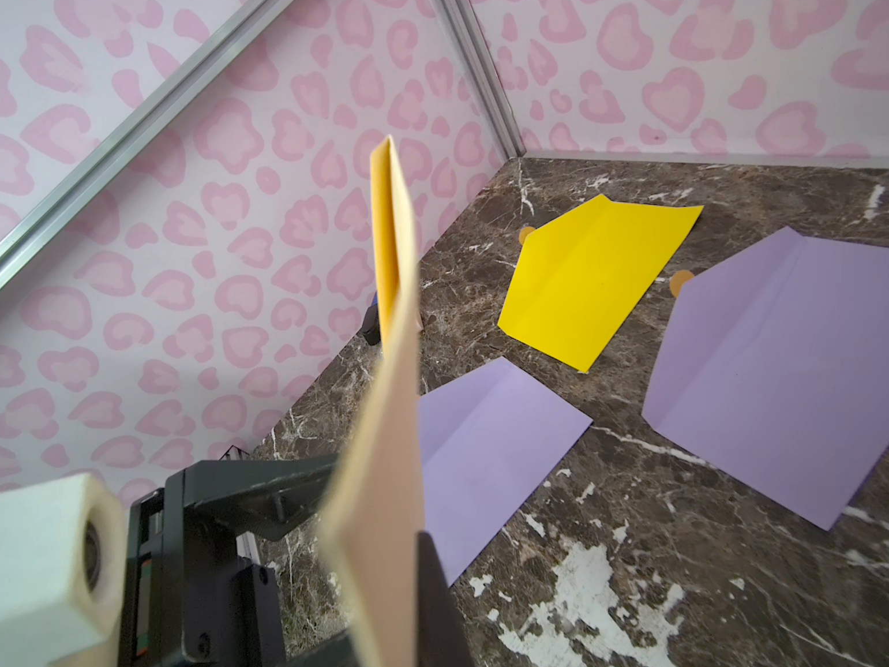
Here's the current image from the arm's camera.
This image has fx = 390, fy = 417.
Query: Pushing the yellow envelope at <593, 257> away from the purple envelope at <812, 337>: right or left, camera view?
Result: left
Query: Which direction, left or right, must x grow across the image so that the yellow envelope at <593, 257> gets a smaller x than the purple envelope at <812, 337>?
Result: right
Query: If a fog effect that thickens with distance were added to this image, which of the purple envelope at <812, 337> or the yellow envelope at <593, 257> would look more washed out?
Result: the yellow envelope
